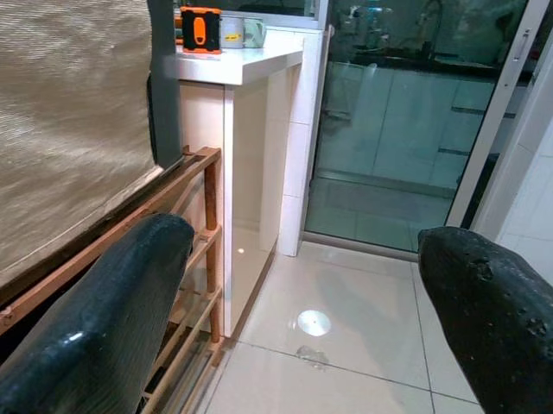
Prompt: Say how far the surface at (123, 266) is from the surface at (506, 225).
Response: around 1.267 metres

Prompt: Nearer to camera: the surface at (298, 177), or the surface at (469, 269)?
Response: the surface at (469, 269)

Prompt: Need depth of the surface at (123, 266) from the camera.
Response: around 0.068 metres

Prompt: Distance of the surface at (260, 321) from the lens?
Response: around 1.062 metres

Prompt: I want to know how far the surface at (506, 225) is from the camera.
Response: around 1.094 metres

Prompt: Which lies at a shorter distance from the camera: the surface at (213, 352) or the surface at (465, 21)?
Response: the surface at (213, 352)

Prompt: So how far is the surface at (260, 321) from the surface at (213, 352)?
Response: around 0.211 metres

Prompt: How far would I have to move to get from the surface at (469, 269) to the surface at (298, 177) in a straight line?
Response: around 1.124 metres

